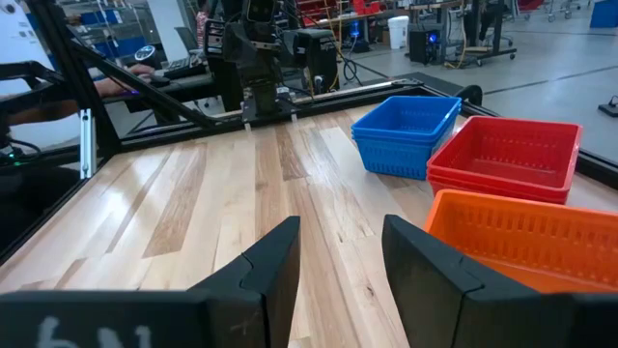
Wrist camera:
Prompt: Tell me which of pixel (270,203) and pixel (210,169) sits nearer to the lens. Tell me briefly.
Response: Pixel (270,203) is nearer the lens.

Prompt: Tell me which of pixel (43,241) and pixel (205,267) sits nearer to the lens. Tell me briefly.
Response: Pixel (205,267) is nearer the lens.

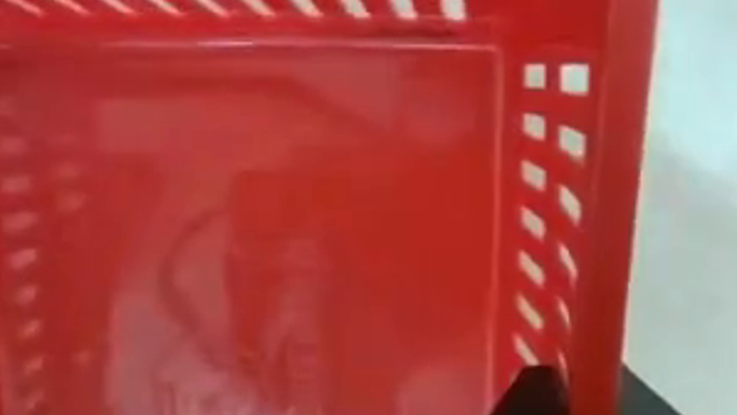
Prompt: Tell me which of pixel (117,1) and pixel (77,268) sits nearer to the lens. Tell me briefly.
Response: Pixel (117,1) is nearer the lens.

Prompt: Tell me which of pixel (668,295) and pixel (609,149) sits nearer to the lens. Tell me briefly.
Response: Pixel (609,149) is nearer the lens.

